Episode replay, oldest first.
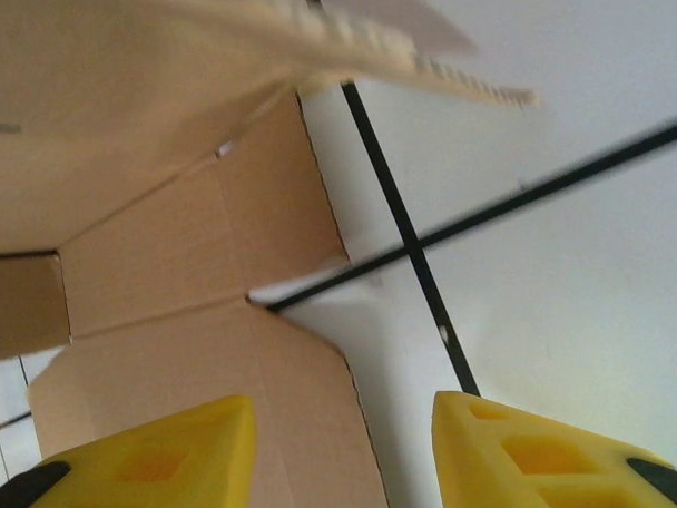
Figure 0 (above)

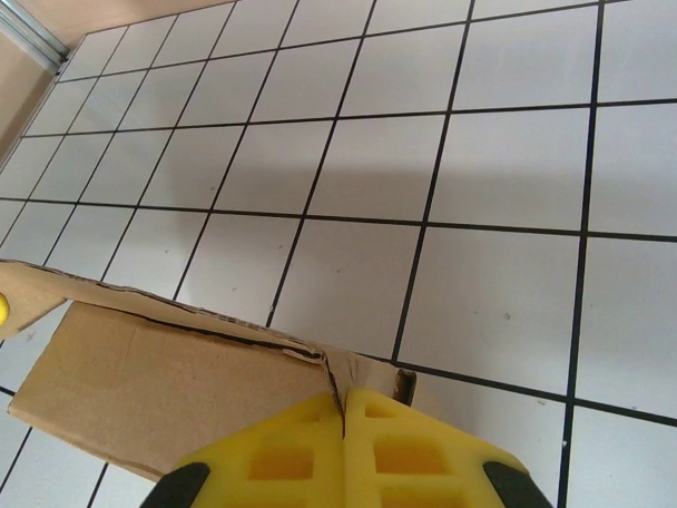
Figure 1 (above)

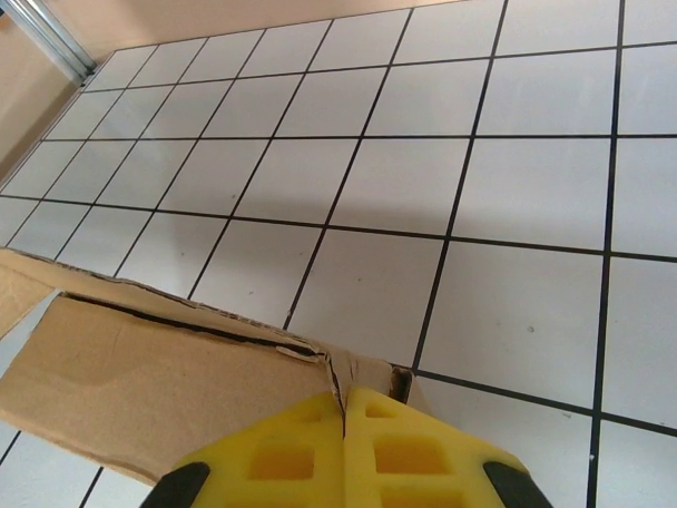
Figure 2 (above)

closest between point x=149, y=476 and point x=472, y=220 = point x=149, y=476
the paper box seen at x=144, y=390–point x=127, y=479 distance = 20.2 cm
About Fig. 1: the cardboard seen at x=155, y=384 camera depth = 14.9 cm
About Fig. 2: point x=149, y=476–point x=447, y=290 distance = 21.4 cm
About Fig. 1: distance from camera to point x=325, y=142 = 38.4 cm
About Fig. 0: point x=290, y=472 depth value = 14.3 cm
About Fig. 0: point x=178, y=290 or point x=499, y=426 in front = point x=499, y=426
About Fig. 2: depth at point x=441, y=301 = 29.4 cm
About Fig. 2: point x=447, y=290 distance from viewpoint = 29.7 cm
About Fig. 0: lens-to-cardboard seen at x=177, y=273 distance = 16.8 cm
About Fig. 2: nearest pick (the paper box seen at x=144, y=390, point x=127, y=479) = the paper box seen at x=144, y=390
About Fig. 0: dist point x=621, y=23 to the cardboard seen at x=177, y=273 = 15.2 cm
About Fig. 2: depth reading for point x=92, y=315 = 16.7 cm
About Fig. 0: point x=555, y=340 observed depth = 9.1 cm
